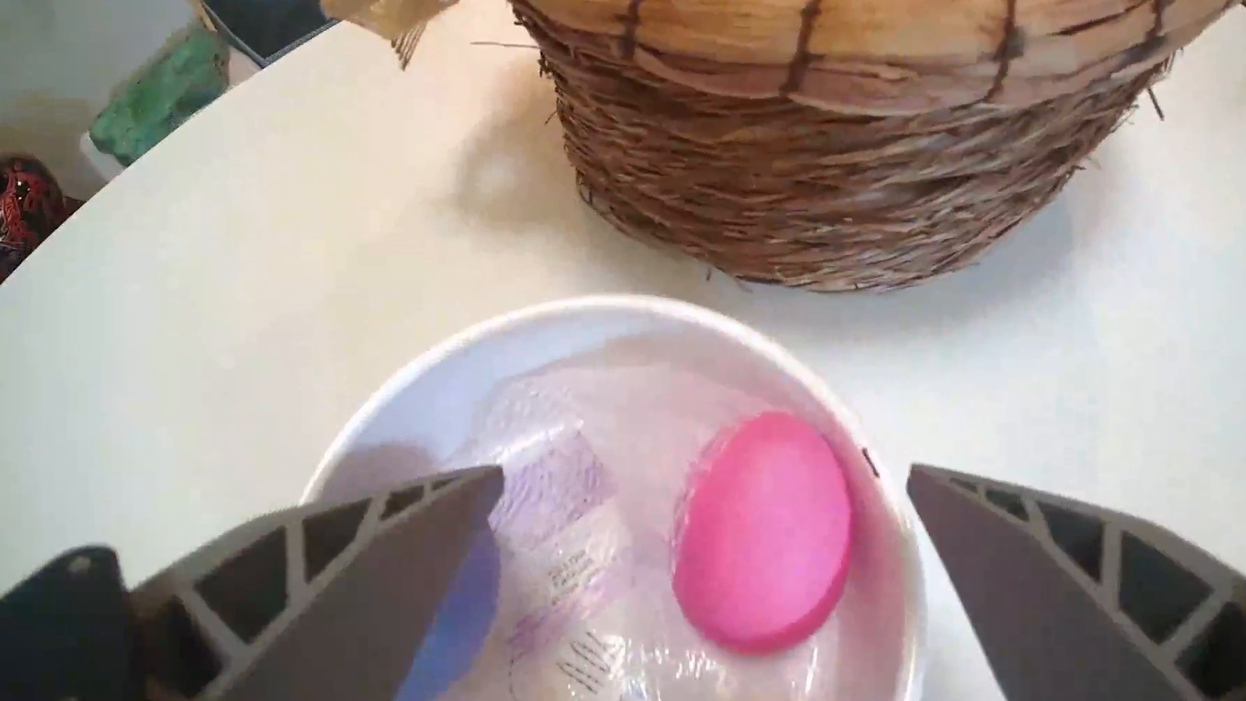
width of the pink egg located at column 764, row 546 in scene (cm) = 4
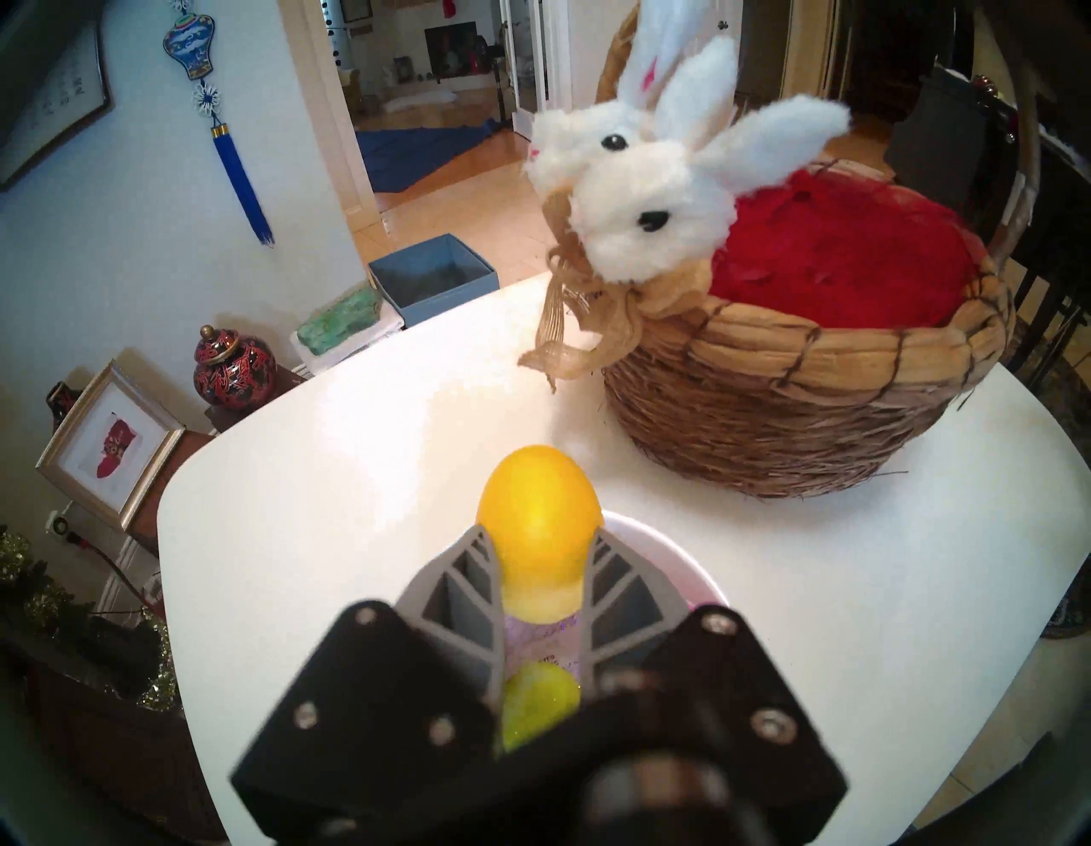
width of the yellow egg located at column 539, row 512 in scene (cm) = 3
